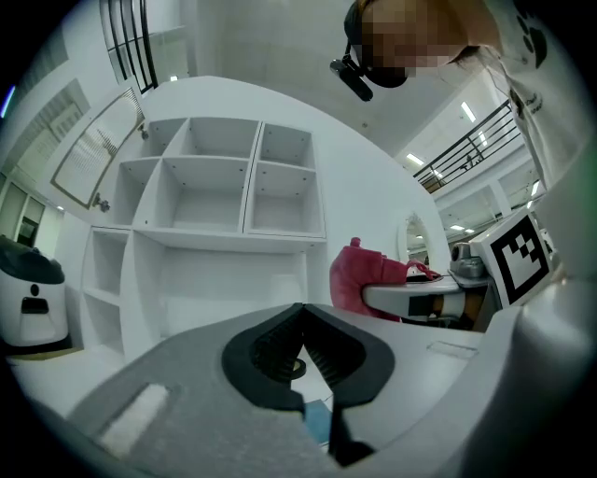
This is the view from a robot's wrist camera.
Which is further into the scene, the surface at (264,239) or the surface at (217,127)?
The surface at (217,127) sits farther back.
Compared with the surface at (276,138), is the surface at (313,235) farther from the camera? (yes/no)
no
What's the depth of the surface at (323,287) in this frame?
Its depth is about 49.9 cm.
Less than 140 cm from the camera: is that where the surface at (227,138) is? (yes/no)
yes
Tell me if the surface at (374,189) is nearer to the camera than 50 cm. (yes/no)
no
